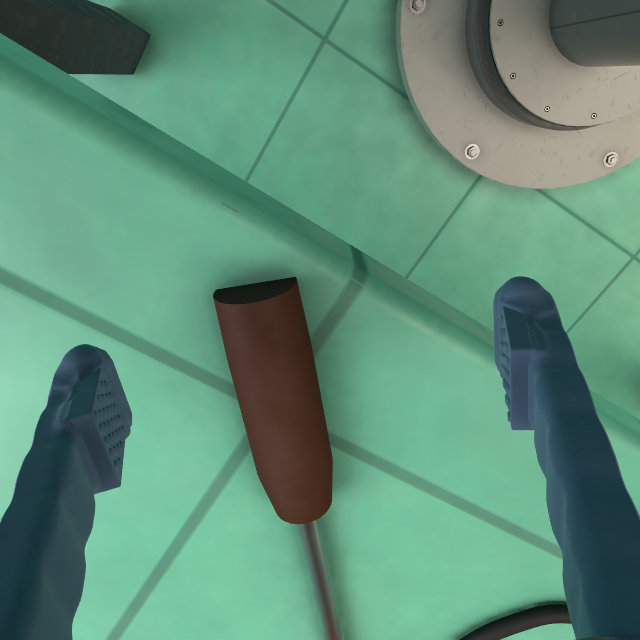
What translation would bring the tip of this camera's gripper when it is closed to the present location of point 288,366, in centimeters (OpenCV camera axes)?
(-0.8, 0.8, 4.8)

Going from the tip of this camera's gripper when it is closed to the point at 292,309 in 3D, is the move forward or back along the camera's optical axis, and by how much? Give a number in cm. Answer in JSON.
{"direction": "forward", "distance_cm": 4.4}

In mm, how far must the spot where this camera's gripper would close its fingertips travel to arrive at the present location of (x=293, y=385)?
55

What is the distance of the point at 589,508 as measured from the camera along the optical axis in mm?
88

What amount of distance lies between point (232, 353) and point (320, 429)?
56 millimetres

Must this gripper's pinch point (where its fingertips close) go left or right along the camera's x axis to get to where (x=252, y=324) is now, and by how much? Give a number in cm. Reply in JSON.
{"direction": "left", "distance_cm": 2.2}

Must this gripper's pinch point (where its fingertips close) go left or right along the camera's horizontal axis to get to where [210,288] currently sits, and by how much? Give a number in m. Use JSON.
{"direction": "left", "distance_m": 0.042}

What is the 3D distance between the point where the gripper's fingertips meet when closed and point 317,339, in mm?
67

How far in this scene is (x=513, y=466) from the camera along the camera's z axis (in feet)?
0.907

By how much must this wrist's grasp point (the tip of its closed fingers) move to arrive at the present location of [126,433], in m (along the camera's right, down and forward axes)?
(-0.058, 0.025, -0.003)

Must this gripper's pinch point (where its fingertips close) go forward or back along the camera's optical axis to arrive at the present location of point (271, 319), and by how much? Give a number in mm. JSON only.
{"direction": "forward", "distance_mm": 38}

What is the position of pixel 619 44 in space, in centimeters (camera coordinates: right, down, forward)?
(35.0, -32.2, 62.7)

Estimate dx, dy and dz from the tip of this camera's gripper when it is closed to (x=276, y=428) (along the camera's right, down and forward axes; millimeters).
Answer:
(-14, 36, 58)

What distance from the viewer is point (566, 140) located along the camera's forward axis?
91.9cm

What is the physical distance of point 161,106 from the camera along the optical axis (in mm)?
921

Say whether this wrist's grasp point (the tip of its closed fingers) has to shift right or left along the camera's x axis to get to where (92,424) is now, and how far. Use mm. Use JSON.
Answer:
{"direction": "left", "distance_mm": 54}

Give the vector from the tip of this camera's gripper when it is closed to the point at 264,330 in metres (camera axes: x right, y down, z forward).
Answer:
(-0.018, -0.007, 0.039)

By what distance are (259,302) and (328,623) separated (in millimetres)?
206

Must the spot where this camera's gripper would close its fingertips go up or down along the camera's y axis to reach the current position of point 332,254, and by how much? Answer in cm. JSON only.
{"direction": "up", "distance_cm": 4.0}

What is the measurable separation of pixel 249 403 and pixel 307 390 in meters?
0.026
